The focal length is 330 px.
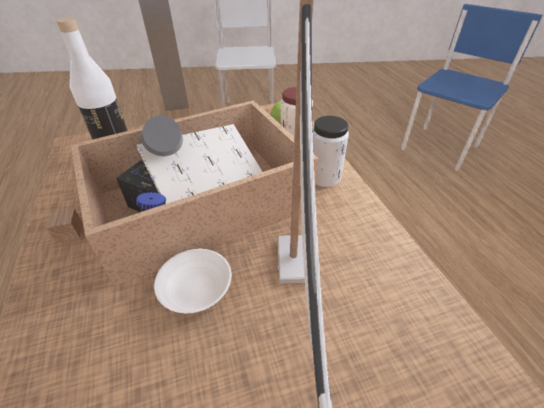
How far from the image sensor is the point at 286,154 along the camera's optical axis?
66.2 centimetres

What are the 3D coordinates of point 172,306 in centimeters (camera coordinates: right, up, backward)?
(-14.5, -15.0, -48.8)

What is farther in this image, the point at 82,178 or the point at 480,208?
the point at 480,208

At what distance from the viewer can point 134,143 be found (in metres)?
0.667

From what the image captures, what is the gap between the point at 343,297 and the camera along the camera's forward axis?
0.515 m

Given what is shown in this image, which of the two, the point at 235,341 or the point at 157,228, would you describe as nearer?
the point at 235,341

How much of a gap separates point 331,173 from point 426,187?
64.17 inches

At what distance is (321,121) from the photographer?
648 millimetres

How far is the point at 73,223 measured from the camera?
59.4 cm

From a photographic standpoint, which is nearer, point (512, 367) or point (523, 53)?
point (512, 367)

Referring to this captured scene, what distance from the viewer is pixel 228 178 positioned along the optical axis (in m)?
0.622

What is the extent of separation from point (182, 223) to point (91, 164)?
27.1 centimetres

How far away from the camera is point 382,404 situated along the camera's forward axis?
40.5 cm

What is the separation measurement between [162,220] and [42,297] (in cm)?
23.1

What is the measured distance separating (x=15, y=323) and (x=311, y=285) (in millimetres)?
469

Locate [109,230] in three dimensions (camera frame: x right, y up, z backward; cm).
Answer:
(-22.8, -3.7, -46.5)

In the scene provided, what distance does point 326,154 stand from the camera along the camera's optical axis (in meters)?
0.648
